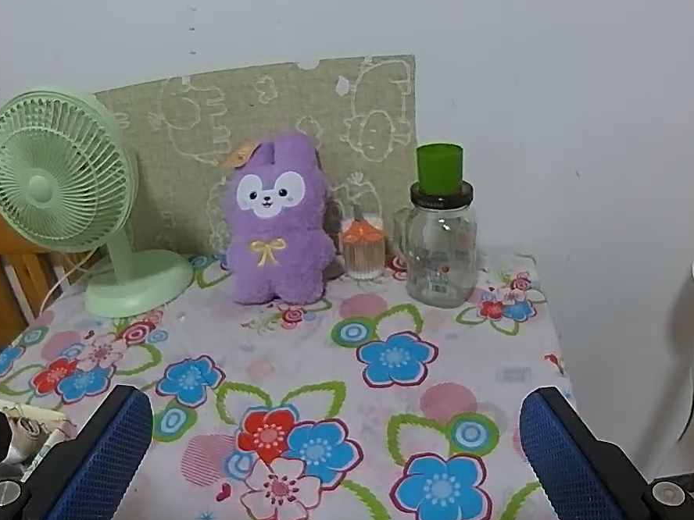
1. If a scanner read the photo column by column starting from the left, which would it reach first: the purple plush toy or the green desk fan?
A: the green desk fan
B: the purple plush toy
A
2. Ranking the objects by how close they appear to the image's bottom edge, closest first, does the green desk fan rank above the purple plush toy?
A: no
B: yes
A
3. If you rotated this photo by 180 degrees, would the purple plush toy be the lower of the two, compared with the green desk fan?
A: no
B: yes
A
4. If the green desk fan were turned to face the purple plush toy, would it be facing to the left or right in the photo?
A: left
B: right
B
